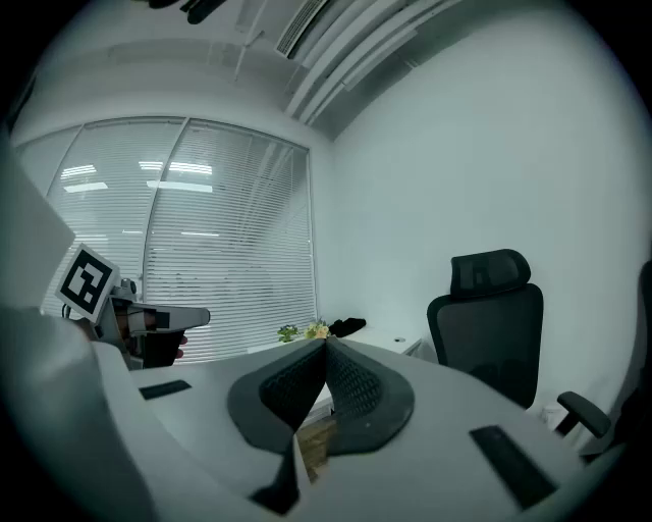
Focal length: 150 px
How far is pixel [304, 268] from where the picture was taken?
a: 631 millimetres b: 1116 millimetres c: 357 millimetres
b: 1116 millimetres
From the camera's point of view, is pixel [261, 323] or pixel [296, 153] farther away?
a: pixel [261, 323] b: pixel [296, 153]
b: pixel [296, 153]
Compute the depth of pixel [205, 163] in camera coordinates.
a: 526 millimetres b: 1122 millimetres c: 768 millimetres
c: 768 millimetres
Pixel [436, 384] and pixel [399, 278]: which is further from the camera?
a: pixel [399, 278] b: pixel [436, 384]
a: pixel [399, 278]
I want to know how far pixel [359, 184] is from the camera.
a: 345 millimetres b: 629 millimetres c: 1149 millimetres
c: 1149 millimetres
